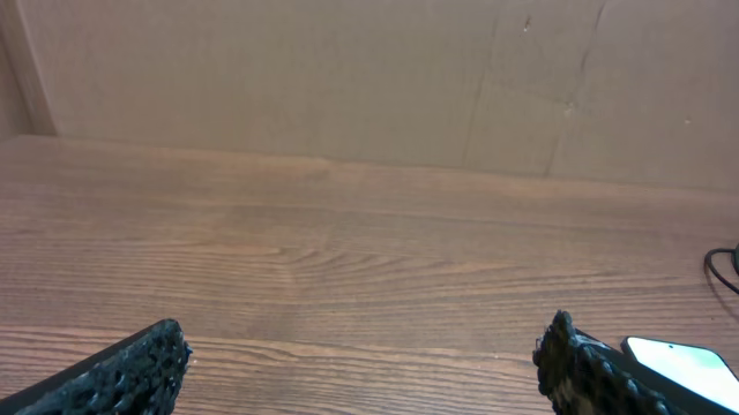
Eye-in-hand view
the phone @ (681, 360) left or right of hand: right
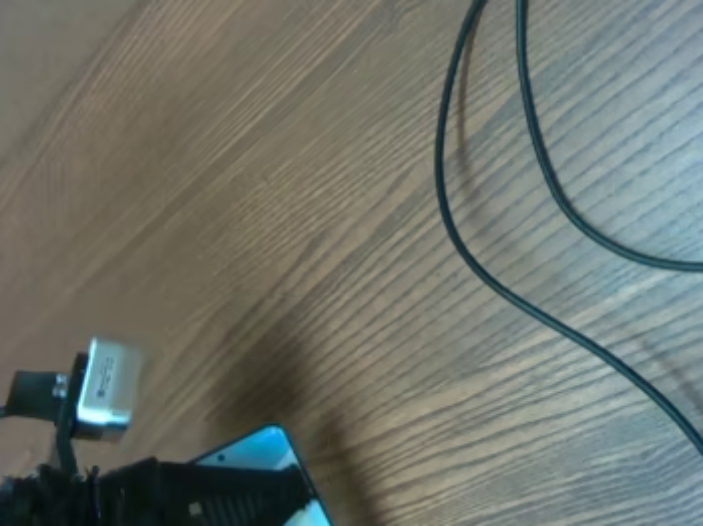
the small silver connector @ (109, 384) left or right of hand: left
